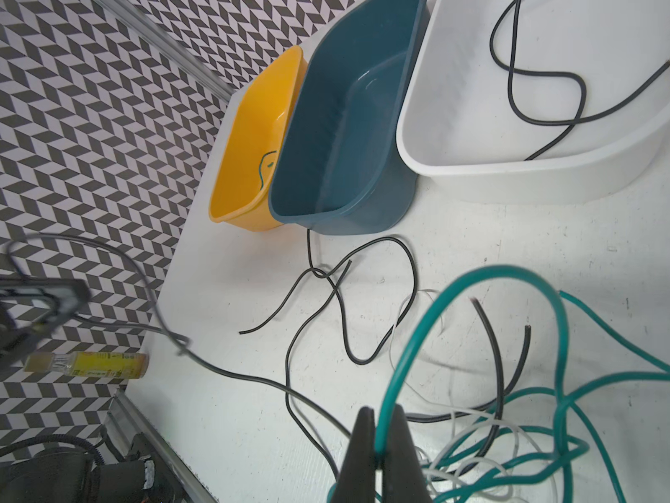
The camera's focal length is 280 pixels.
Check whether point (367,128) lies at a greater depth than point (627,217).
=> yes
Nearer to camera: point (382,111), or point (240,151)?
=> point (382,111)
How far into the scene is point (282,340), counting from the camera? (Unit: metres) Digits only.
=> 0.356
Which one is closer up, point (596,163) or point (348,336)?
=> point (596,163)
Judging from the image, how far is point (382,111) from point (596,163)? (Unit: metres) Digits only.
=> 0.265
